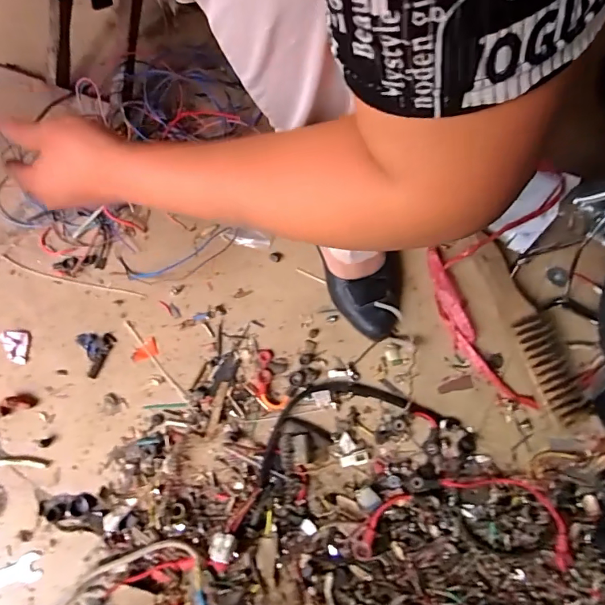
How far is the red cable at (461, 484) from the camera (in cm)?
45.0
